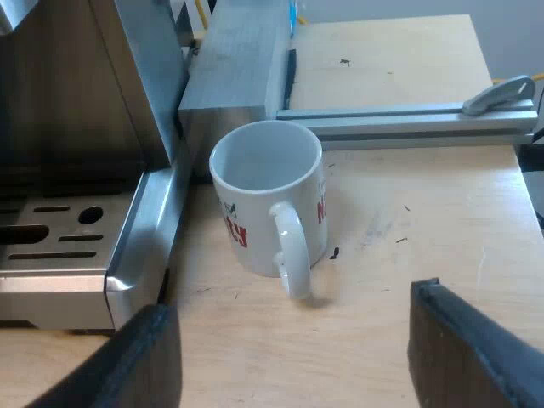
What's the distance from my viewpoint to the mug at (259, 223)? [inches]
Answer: 14.3 inches
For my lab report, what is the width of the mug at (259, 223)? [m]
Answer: 0.077 meters
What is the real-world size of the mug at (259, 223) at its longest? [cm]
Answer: 12.2 centimeters
